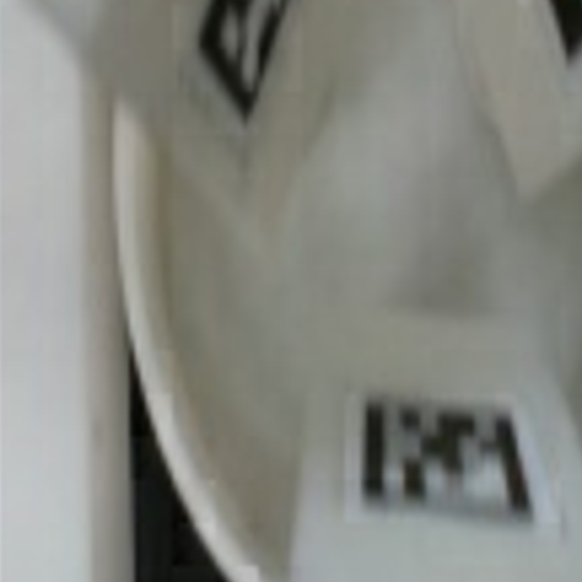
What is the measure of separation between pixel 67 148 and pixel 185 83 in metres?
0.05

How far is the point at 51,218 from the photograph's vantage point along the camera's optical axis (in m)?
0.15

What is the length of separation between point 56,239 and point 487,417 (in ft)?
0.25

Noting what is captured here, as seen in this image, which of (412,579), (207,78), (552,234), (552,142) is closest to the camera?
(412,579)

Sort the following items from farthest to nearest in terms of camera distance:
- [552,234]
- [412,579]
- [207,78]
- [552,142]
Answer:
[552,234], [552,142], [207,78], [412,579]

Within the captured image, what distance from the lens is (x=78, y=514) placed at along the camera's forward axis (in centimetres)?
14.6

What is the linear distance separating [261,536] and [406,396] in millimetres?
52

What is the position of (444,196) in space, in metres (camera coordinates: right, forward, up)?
(0.030, 0.165, 0.010)

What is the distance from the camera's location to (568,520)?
0.307ft

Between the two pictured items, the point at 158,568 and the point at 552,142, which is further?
the point at 158,568

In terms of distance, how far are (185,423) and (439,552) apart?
71 millimetres

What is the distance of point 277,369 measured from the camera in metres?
0.16

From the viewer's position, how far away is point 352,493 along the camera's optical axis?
3.87 inches

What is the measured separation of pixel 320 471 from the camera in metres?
0.10

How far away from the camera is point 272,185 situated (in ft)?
0.45

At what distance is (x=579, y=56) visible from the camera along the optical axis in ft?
0.39

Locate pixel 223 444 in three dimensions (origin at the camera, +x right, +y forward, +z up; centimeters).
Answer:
(-1.3, 16.1, -1.6)

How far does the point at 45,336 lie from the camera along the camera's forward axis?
146 millimetres

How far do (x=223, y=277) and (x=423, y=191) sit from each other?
0.04 metres

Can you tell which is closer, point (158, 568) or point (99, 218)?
point (99, 218)

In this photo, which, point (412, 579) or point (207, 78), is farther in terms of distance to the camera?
point (207, 78)

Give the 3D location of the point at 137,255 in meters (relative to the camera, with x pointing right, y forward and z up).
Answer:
(-0.026, 0.146, 0.003)
